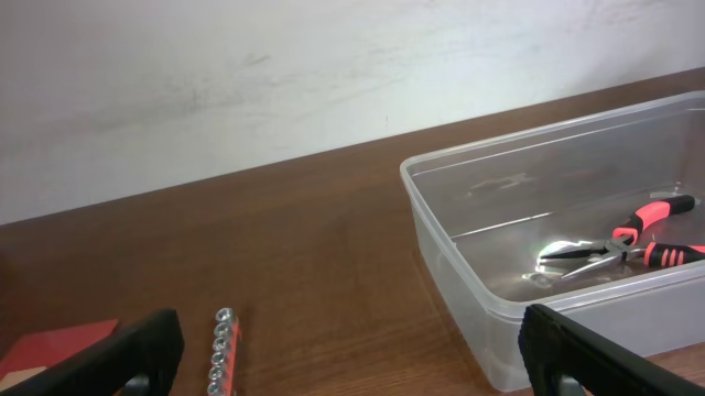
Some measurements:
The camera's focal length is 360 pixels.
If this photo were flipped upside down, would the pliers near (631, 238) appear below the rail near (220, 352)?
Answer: Yes
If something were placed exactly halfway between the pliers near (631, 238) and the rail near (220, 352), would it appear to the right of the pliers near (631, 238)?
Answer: No
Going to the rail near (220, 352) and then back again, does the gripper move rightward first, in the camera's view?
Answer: No
